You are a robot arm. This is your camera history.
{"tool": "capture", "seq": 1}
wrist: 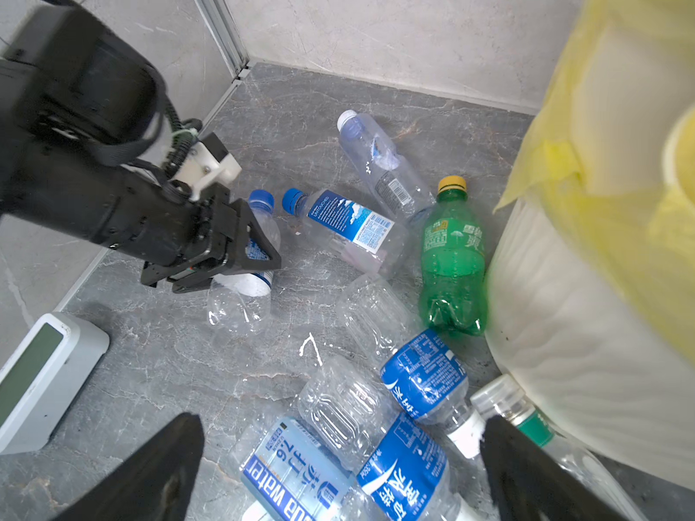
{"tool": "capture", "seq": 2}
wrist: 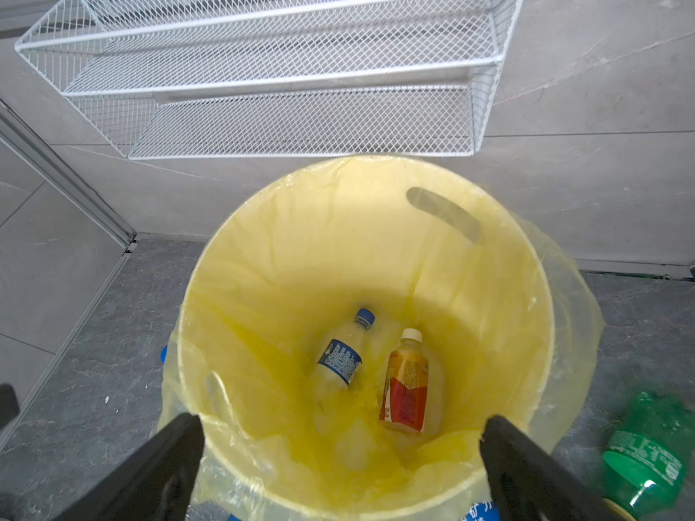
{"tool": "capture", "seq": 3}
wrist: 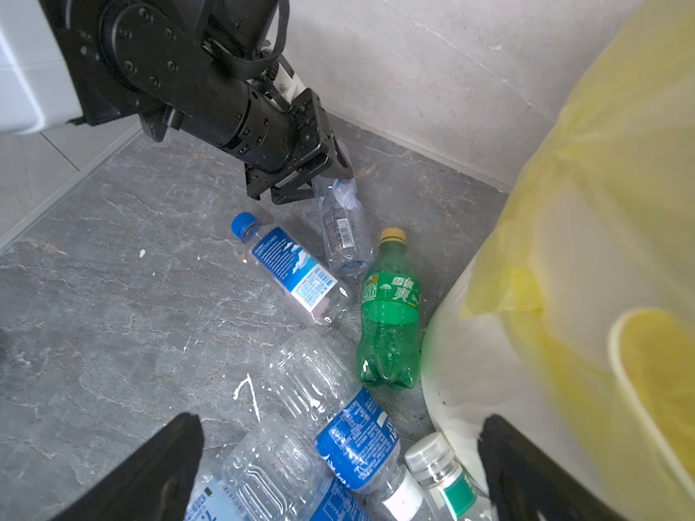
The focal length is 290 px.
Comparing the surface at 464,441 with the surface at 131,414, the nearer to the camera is the surface at 464,441.
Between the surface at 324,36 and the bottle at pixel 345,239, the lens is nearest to the bottle at pixel 345,239.
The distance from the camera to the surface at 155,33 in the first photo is 46.9 cm.
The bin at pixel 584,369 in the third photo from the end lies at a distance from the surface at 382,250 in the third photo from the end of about 18.5 cm.
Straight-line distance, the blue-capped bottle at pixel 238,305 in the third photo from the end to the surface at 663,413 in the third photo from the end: 35.5 cm.
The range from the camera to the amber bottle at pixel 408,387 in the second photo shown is 39.5 cm.
